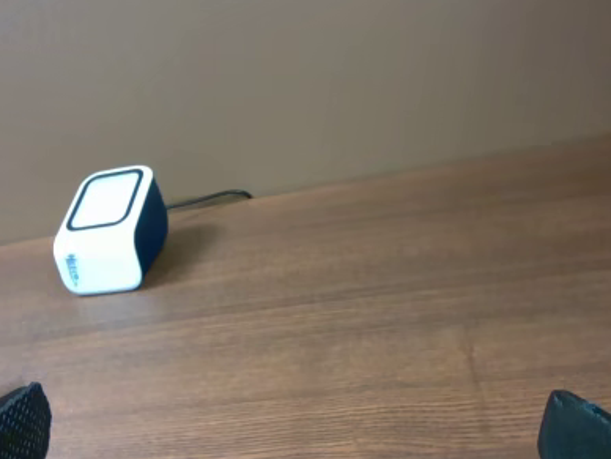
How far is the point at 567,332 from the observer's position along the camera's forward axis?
335 millimetres

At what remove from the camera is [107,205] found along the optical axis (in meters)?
0.513

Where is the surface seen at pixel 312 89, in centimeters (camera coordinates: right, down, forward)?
(0.8, -15.6, 56.6)

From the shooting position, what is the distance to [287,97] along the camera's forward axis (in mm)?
572

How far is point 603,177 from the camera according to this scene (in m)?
0.497

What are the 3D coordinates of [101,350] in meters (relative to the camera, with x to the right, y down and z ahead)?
(-0.171, 0.102, 0.425)

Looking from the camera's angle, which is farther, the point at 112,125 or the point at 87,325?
the point at 112,125

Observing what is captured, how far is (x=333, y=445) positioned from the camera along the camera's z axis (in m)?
0.296

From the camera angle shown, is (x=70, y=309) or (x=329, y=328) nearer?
(x=329, y=328)

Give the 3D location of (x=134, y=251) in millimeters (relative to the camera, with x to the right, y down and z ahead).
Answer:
(-162, 21, 482)

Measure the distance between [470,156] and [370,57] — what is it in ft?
0.541

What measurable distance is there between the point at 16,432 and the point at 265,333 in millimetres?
319

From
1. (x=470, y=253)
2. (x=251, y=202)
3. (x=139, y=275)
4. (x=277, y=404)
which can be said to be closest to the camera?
(x=277, y=404)

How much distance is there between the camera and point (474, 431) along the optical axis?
0.934ft

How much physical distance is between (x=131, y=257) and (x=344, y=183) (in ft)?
0.859

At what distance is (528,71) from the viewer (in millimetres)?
547

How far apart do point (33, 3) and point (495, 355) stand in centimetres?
56.0

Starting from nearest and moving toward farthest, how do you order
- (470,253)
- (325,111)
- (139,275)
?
(470,253) < (139,275) < (325,111)

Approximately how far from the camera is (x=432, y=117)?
1.892 ft

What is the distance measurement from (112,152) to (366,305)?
15.08 inches

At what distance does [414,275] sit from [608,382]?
0.162 m

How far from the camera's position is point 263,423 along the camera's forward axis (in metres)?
0.321

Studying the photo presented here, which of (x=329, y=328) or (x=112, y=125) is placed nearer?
(x=329, y=328)
